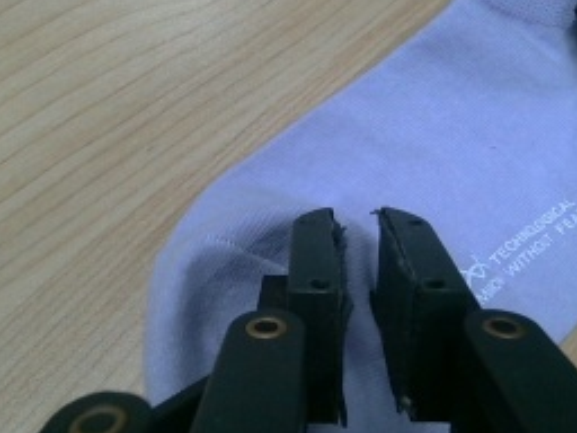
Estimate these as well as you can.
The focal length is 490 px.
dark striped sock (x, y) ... not found
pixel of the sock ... (460, 143)
